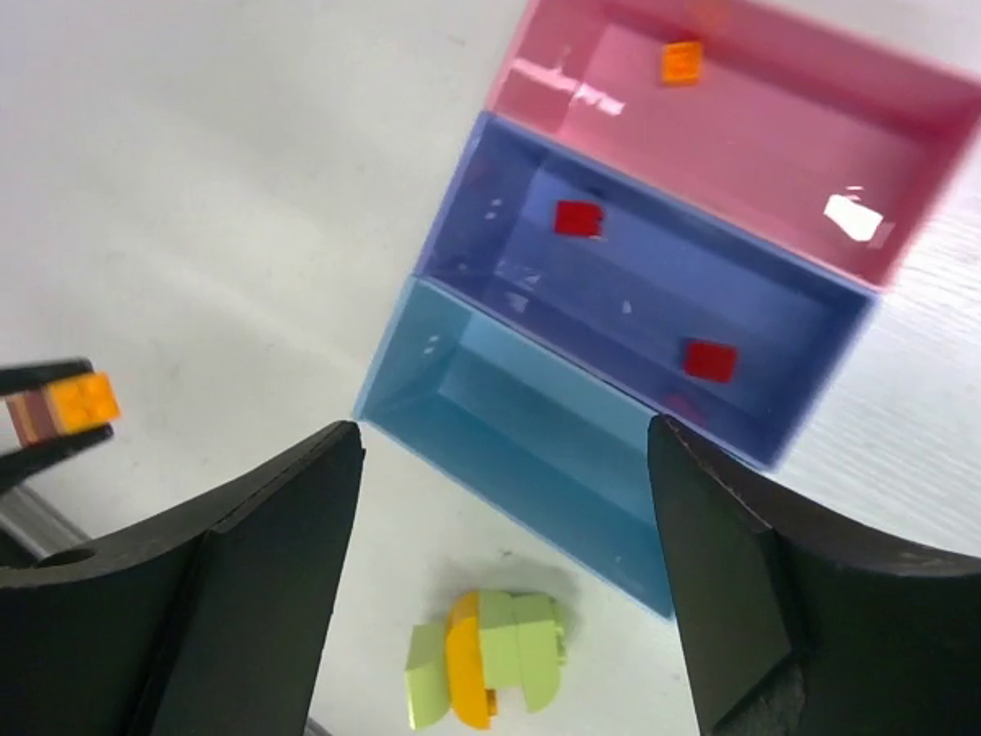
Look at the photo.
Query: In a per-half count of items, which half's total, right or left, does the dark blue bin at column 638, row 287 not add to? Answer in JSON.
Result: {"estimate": "left"}
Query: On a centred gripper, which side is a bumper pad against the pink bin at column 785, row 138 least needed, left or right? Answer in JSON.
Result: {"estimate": "left"}
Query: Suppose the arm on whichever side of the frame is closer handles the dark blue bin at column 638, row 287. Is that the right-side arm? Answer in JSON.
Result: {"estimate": "yes"}
